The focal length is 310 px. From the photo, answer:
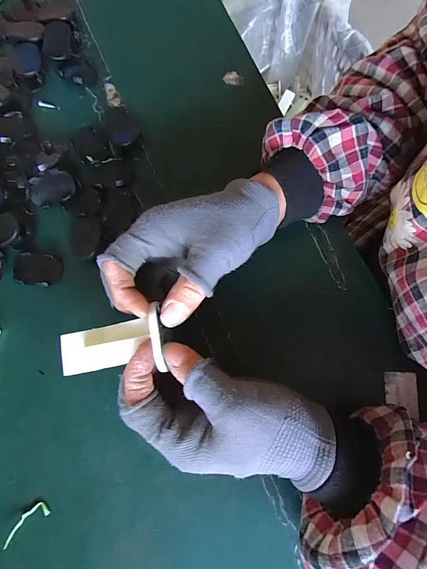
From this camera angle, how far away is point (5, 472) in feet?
0.83

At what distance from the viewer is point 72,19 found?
0.35m

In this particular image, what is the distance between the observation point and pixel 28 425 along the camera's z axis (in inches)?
10.23

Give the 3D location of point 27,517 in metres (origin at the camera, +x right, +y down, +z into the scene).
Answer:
(-0.141, 0.178, 0.239)

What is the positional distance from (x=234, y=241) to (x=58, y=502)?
0.800 feet

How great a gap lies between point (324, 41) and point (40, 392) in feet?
3.26

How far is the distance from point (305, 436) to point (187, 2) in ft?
1.51

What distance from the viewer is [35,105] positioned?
0.33 metres

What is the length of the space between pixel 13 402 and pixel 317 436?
0.792 feet

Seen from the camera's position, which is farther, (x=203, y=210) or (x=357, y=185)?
(x=357, y=185)

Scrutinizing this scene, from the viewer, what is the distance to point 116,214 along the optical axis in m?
0.29

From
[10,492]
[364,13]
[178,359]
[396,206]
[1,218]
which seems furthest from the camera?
[364,13]

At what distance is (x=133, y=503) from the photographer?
0.802 feet

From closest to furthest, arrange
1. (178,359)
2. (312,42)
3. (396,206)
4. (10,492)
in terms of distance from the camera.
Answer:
(178,359) < (396,206) < (10,492) < (312,42)

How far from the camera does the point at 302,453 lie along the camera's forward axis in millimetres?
179

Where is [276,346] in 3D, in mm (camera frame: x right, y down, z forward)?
(66, 65, 328)

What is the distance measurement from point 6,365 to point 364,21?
1825 mm

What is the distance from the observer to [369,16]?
1356mm

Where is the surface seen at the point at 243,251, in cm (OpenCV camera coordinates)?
(2.0, -2.2, 21.1)

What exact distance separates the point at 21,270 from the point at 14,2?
1.064ft

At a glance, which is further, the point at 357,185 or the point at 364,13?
the point at 364,13

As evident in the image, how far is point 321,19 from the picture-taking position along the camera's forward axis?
0.79 m

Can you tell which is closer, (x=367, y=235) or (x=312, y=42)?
(x=367, y=235)
